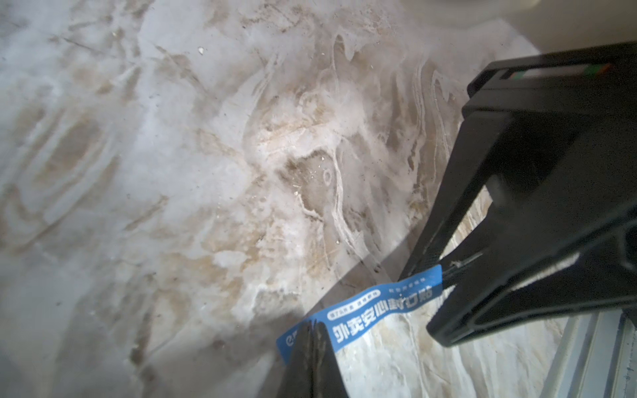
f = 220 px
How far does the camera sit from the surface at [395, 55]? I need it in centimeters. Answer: 18.2
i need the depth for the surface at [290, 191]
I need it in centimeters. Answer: 11.6
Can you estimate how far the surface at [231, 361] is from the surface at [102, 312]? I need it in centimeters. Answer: 4.8
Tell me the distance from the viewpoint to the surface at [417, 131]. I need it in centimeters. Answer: 16.7
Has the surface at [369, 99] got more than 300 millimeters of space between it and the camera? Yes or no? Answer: no
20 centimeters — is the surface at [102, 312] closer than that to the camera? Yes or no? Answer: yes
